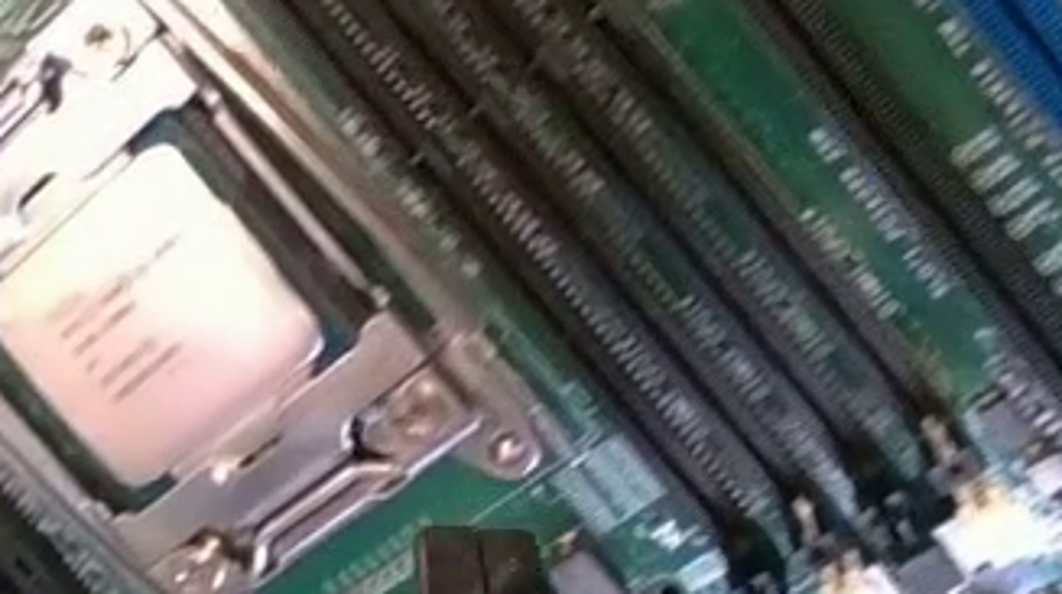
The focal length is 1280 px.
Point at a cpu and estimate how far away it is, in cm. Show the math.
Pixel: (134, 332)
Endpoints: (56, 227), (232, 423)
Span in pixels = sqrt((232 - 56)**2 + (423 - 227)**2) = 263 px
Real span ~ 3.9 cm
Depth = focal length * real span / span in pixels = 1280 * 3.9 / 263 = 19.0 cm
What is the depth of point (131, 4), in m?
0.178
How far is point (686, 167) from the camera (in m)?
0.169
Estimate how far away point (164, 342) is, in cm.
18.7
